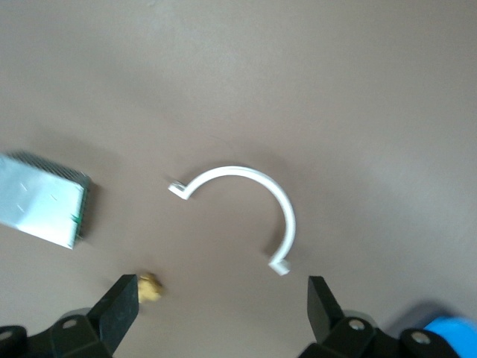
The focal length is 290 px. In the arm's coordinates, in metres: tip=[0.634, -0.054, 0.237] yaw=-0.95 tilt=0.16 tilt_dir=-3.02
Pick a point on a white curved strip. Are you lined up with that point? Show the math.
White curved strip: pixel (182, 190)
Where the gripper would land: (246, 187)
Offset right in the picture: about -0.085 m
Offset up in the picture: about -0.001 m
Picture right, in the arm's axes = (cos(yaw), sin(yaw)) = (cos(-0.95), sin(-0.95)) = (0.582, -0.813)
Picture up, in the arm's axes = (-sin(yaw), cos(yaw)) = (0.813, 0.582)
Move = offset right * picture right + offset up * picture up = -0.085 * (0.582, -0.813) + (-0.001) * (0.813, 0.582) = (-0.050, 0.069) m
Target = tip + move = (0.634, -0.054) + (-0.050, 0.069) = (0.584, 0.015) m
Distance to move = sqrt((-0.050)^2 + 0.069^2) = 0.085 m
Lined up (within 0.02 m)? 0.085 >= 0.02, so no
